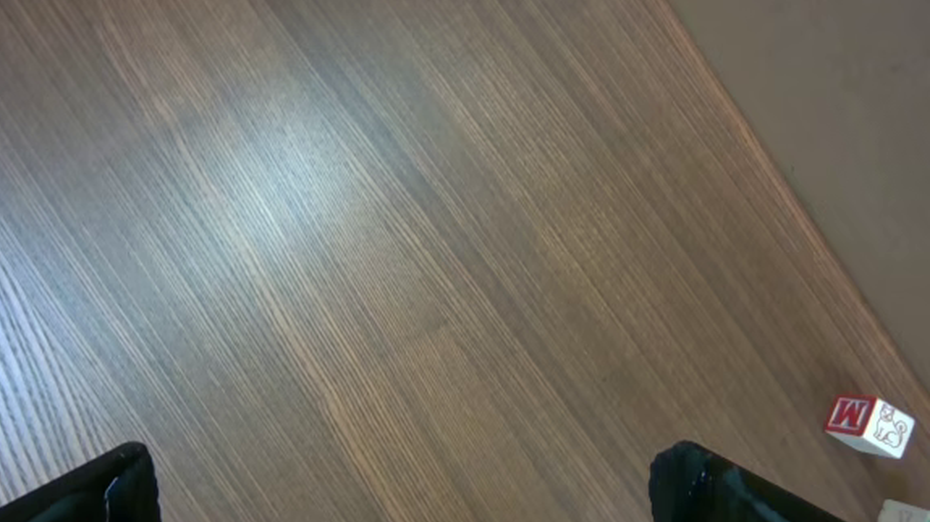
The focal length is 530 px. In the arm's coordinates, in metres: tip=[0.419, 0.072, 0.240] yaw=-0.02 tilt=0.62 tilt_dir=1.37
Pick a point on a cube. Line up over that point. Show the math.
Cube: at (867, 422)
Spot straight below the gripper: (361, 395)
Offset right in the picture ~ 0.336 m
Offset up in the picture ~ -0.017 m
Picture right, in the arm's axes = (cos(yaw), sin(yaw)) = (cos(-0.02), sin(-0.02)) = (1.000, -0.020)
Picture up, in the arm's axes = (-sin(yaw), cos(yaw)) = (0.020, 1.000)
Move = offset right * picture right + offset up * picture up = 0.336 * (1.000, -0.020) + (-0.017) * (0.020, 1.000) = (0.336, -0.024) m
New position = tip + move = (0.419, 0.072) + (0.336, -0.024) = (0.755, 0.048) m
Distance to move = sqrt(0.336**2 + (-0.024)**2) = 0.337 m
Lined up before the move (within 0.02 m)? 0.337 >= 0.02, so no
